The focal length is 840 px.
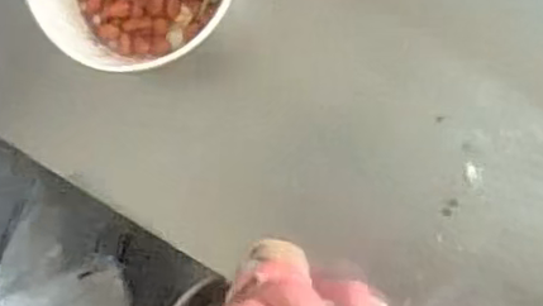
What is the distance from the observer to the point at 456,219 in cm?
52.9

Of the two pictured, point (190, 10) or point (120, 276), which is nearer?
point (190, 10)

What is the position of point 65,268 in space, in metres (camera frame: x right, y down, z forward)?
(-0.204, 0.114, 0.818)

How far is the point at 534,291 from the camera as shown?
1.757 feet

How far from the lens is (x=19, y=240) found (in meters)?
0.807

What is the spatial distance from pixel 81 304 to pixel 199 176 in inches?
12.51

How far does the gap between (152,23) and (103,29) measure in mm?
32

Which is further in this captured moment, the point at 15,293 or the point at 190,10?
the point at 15,293

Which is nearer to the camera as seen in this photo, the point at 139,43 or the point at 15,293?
the point at 139,43

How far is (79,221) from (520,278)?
0.447m

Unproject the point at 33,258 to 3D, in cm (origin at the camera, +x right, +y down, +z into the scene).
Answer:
(-23.3, 10.4, 81.0)

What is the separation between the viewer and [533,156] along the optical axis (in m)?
0.518

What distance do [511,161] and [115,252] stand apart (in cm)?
44.0

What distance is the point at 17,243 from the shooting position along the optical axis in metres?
0.806

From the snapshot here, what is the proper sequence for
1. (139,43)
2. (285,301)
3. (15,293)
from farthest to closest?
(15,293)
(139,43)
(285,301)

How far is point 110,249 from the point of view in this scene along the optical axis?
82.8cm

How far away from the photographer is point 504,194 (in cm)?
52.3

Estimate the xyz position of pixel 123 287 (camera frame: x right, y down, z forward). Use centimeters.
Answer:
(-14.7, 13.3, 82.7)

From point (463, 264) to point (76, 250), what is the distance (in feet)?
1.390

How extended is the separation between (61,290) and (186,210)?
0.309m

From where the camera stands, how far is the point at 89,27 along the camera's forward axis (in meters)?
0.515

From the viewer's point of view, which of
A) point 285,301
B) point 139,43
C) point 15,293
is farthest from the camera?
point 15,293

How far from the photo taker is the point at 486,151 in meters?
0.521
